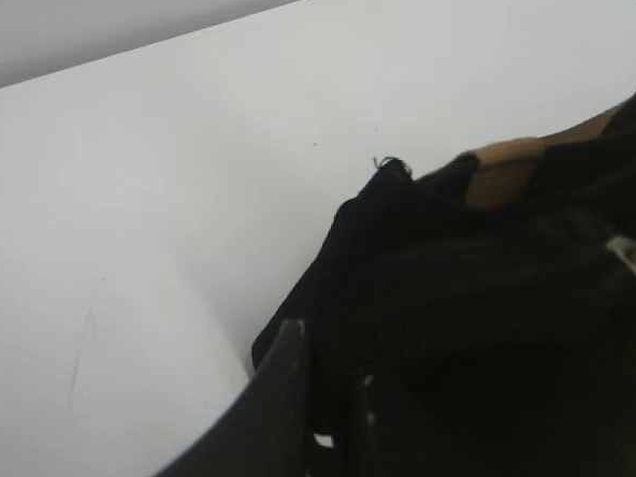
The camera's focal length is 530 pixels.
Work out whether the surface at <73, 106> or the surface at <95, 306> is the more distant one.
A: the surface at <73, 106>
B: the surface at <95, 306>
A
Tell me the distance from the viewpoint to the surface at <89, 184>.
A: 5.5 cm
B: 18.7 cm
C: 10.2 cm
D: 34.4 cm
D
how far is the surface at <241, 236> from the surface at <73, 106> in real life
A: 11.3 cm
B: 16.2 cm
B
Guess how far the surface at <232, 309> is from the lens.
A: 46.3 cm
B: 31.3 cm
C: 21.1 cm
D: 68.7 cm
B
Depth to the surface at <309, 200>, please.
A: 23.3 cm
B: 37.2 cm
B
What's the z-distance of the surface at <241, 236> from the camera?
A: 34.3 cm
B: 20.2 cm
A
